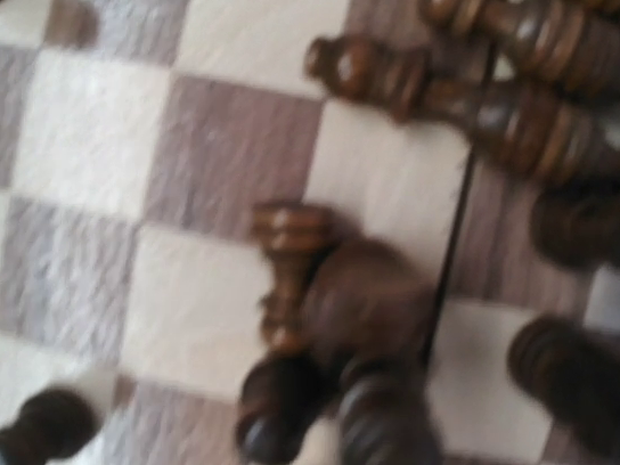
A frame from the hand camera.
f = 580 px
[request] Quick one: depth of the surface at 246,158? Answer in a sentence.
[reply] I'd say 10.9 cm.
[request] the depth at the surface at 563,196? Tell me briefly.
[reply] Somewhere near 9.8 cm.
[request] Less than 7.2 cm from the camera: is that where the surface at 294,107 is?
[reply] No
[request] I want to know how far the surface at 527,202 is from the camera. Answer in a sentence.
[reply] I'd estimate 10.6 cm.
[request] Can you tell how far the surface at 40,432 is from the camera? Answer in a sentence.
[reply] It's about 9.8 cm away.
